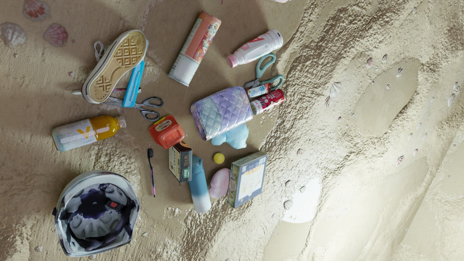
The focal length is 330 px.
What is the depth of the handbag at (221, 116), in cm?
111.2
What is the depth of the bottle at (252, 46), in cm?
110.1
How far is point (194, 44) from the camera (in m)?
0.952
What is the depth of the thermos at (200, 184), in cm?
118.8
